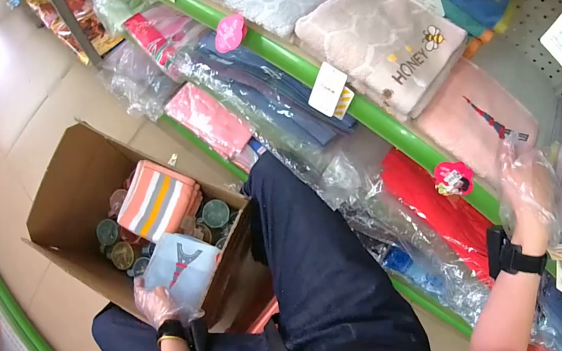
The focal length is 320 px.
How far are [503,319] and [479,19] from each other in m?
0.392

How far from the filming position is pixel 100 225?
925 millimetres

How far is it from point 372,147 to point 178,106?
585 millimetres

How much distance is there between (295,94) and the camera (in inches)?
24.70

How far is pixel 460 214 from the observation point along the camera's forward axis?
0.571 m

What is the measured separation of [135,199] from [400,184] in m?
0.657

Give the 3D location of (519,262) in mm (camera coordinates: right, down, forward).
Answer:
(267, 98, 280)

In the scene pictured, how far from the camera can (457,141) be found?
363 mm

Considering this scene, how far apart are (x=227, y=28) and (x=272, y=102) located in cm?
21.5

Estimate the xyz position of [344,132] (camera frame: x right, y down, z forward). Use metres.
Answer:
(0.125, -0.086, 0.627)

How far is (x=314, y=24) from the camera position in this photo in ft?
1.190

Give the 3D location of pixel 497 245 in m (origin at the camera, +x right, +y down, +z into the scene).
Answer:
(0.276, 0.089, 0.336)

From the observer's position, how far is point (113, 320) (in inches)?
21.48

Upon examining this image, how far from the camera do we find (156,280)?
65.6 centimetres

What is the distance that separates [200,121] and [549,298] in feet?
3.398

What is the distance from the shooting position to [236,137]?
885mm

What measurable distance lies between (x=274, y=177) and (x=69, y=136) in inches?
20.78

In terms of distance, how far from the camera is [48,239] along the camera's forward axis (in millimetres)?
724
